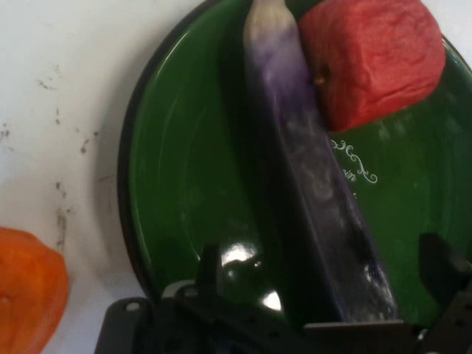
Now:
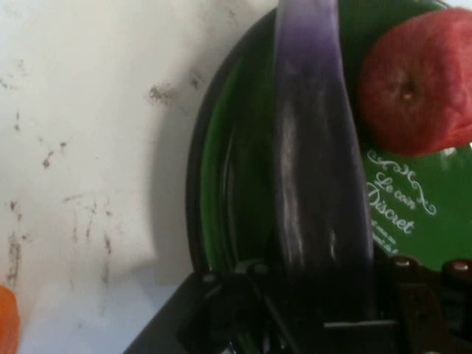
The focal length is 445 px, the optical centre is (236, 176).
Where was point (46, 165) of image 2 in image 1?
[83, 151]
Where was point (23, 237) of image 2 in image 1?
[68, 210]
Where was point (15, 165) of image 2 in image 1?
[57, 152]
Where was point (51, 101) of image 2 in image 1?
[84, 97]
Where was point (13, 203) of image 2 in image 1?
[58, 183]
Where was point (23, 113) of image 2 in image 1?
[62, 108]
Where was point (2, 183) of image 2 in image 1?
[48, 167]
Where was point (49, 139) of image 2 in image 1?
[84, 129]
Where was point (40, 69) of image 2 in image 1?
[74, 70]
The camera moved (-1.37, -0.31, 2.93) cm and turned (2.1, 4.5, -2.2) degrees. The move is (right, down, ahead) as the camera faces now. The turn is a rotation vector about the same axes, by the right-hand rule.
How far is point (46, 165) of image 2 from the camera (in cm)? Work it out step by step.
Same point in image 1: (83, 151)
Lens distortion: small
Without the rotation = (83, 151) rotated by (-2.1, -4.5, 2.2) degrees = (44, 160)
Disparity in y = 160 - 165 = -5 px, too small to triangulate
Estimated depth ≈ 18.0 cm
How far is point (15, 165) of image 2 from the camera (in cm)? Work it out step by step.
Same point in image 1: (57, 152)
Lens distortion: small
Without the rotation = (57, 152) rotated by (-2.1, -4.5, 2.2) degrees = (16, 160)
Disparity in y = 160 - 165 = -5 px, too small to triangulate
Estimated depth ≈ 17.6 cm
